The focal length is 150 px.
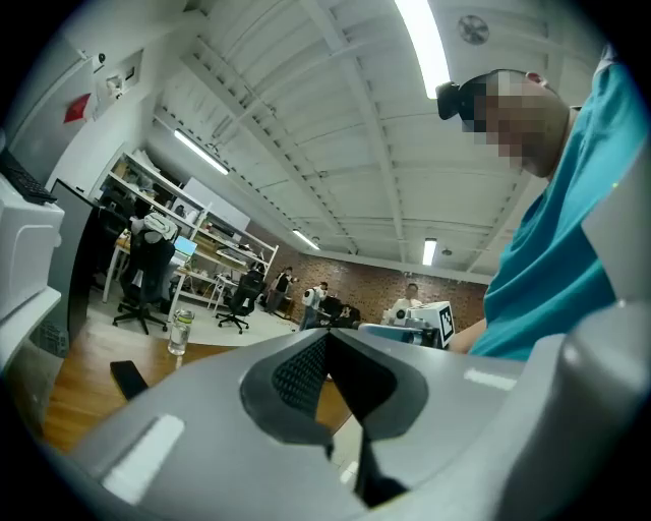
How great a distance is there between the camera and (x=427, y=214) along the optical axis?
2.573 m

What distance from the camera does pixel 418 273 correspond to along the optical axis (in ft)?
12.948

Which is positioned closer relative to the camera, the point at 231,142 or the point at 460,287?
the point at 231,142

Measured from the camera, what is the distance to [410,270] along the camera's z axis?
13.313 ft

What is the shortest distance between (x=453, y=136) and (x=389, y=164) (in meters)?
0.925

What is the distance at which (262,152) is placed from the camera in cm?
235.9

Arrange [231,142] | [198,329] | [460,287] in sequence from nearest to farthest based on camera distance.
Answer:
[198,329]
[231,142]
[460,287]

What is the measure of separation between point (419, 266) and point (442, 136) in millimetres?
3401

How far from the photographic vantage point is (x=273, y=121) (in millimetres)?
1855

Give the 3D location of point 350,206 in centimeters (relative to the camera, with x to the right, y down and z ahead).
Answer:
(40.9, -97.8, 311.6)

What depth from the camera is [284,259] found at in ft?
17.601

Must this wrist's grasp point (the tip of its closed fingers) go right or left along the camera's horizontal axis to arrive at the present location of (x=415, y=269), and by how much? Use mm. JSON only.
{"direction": "right", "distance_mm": 2388}

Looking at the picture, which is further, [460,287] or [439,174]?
[460,287]

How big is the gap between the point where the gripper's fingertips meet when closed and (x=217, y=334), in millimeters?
2631

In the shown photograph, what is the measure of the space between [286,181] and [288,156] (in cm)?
60.3

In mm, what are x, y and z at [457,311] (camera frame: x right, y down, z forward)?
(3241, 1518, 3157)

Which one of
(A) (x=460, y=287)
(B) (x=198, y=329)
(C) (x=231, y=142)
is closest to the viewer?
(B) (x=198, y=329)

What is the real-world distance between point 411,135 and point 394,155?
0.373 m

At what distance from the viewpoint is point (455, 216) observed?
7.652 ft

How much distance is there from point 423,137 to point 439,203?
1190mm

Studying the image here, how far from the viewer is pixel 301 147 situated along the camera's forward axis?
2.194 metres

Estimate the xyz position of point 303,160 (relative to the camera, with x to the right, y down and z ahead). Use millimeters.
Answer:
(-473, -1615, 2426)

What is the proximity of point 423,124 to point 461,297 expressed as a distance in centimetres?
406.5

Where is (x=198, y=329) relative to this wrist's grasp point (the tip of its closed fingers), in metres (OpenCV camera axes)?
(-1.850, 1.015, 1.523)

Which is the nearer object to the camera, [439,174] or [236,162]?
[439,174]

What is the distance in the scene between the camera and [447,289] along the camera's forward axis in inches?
138.36

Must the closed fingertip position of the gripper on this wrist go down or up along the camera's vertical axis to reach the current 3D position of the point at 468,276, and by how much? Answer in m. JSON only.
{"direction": "down", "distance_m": 0.589}
